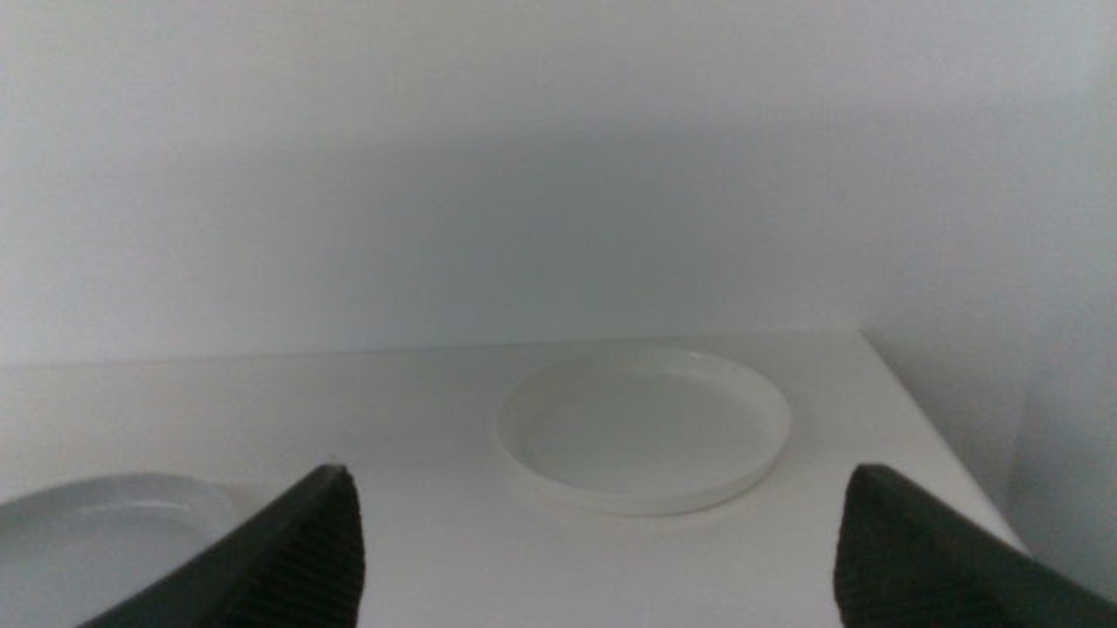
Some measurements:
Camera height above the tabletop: 0.269 m
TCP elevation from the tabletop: 0.194 m
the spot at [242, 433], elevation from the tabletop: 0.000 m
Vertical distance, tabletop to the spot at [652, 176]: 0.135 m
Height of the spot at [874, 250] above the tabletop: 0.065 m
